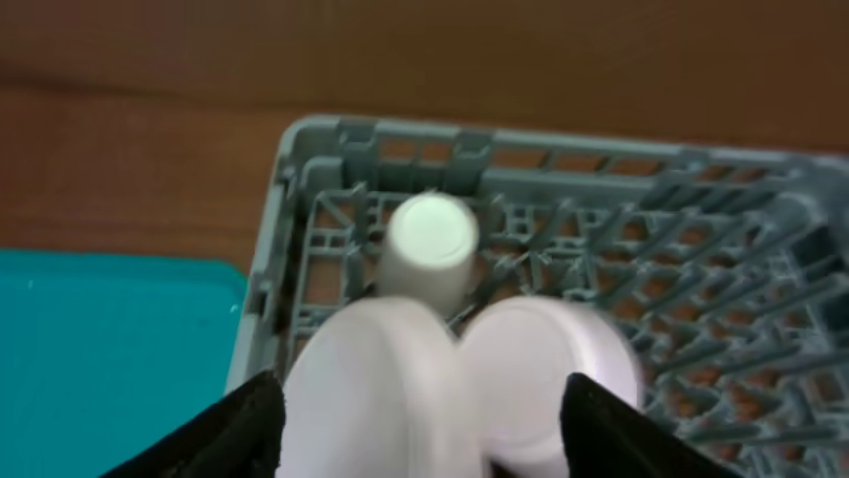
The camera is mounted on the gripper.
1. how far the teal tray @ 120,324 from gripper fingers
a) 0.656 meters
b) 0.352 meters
b) 0.352 meters
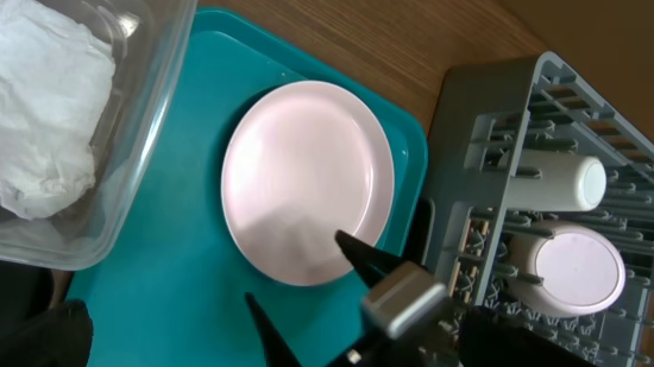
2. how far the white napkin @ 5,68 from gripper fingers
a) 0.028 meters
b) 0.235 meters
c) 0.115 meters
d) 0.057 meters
b) 0.235 meters
